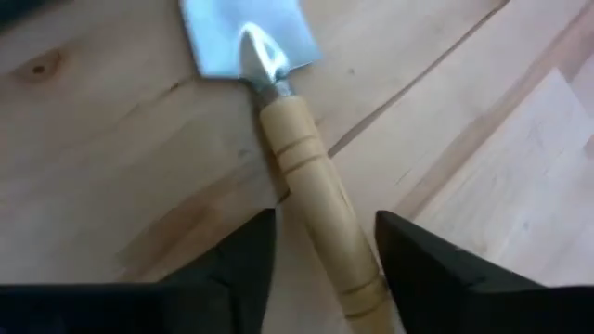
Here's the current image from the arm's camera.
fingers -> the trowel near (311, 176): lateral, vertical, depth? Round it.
1 cm left, 2 cm up and 0 cm back from the fingertips.
